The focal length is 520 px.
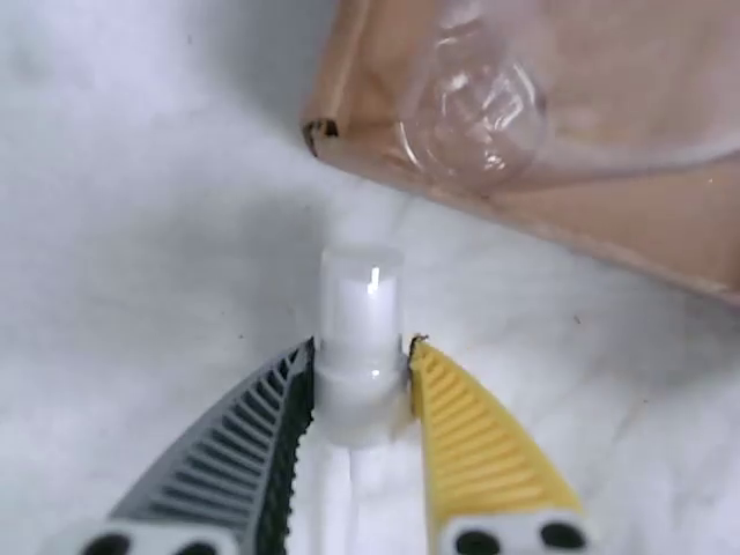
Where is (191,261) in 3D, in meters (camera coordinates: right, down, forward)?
(-0.048, -0.005, 0.140)

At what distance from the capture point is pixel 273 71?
0.141 meters

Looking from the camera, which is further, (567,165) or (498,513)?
(567,165)

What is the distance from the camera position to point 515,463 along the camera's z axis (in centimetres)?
9.1

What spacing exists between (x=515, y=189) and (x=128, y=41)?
0.110 metres

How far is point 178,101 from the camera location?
13.8 centimetres

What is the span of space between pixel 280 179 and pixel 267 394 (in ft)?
0.200

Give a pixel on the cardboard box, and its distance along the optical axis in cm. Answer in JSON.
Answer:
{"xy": [602, 220], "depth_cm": 15.0}

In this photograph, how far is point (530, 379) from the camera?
0.496 feet

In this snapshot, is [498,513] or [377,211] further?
[377,211]

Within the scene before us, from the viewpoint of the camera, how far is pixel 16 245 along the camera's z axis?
0.135 m

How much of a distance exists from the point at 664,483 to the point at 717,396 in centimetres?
3.1

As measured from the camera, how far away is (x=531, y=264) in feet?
0.493

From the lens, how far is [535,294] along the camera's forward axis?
15.1cm

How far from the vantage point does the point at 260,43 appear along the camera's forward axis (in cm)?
14.0

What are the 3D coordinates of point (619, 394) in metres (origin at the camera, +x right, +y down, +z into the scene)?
(0.073, 0.034, 0.154)

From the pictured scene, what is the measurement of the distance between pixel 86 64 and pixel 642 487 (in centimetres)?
19.5
